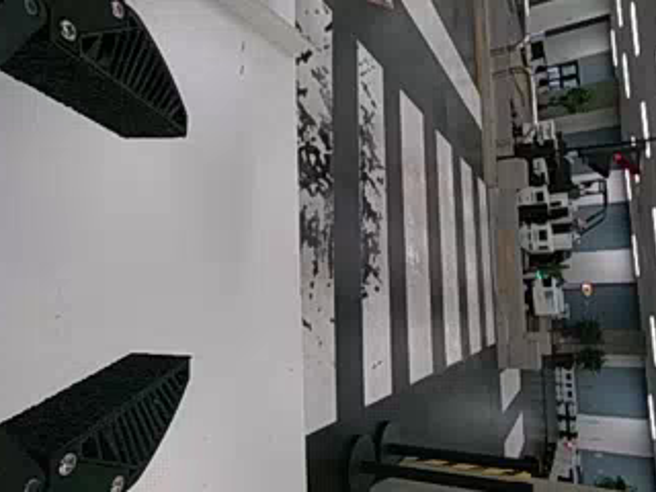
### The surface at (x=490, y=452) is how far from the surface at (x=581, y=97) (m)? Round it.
The distance is about 11.6 m.

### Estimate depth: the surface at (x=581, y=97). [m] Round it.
Depth: 12.7 m.

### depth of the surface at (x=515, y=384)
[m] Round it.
Close to 7.2 m.

